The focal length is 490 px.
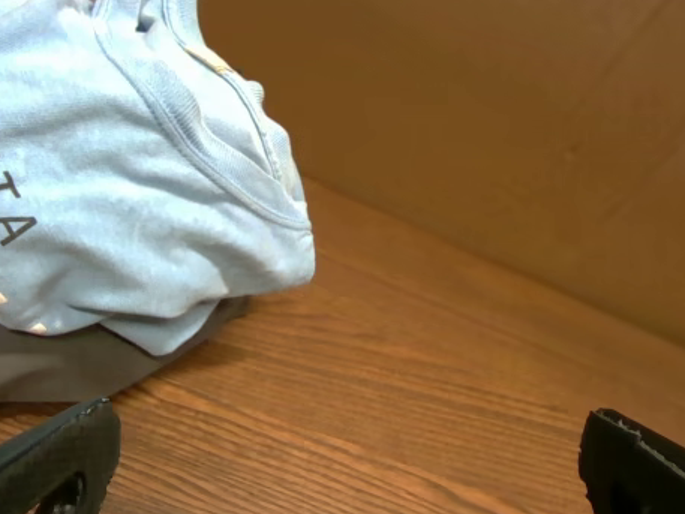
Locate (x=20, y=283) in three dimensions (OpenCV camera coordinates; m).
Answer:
(-0.124, 0.010, 0.189)

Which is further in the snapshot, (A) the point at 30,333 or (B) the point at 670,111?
(B) the point at 670,111

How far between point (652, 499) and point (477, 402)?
1.115 feet

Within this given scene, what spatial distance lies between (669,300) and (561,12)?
1.439ft

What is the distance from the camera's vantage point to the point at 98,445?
0.090 meters

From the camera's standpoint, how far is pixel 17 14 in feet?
0.638

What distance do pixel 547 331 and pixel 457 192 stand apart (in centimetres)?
19.7

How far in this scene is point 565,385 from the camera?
479 mm

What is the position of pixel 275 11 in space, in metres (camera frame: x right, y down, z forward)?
(-0.070, -0.257, 0.508)

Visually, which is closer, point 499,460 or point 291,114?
point 499,460

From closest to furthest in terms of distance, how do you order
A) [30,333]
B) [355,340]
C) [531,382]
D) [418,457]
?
[30,333] < [418,457] < [355,340] < [531,382]

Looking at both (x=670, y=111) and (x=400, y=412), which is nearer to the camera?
(x=400, y=412)

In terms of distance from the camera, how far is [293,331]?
0.370 meters

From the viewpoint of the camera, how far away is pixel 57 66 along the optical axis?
0.193m

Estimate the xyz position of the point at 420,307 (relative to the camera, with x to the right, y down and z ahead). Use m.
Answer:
(0.076, 0.050, 0.476)

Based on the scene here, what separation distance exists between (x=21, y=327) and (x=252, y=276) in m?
0.105

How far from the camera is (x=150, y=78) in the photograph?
210 millimetres

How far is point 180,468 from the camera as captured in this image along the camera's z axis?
24.9 cm

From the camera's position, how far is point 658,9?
18.36 inches

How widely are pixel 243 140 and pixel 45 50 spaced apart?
0.089 metres

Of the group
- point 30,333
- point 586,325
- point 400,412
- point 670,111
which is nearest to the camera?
point 30,333

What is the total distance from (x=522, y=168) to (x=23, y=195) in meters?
0.524

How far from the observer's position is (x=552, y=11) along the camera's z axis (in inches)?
18.79
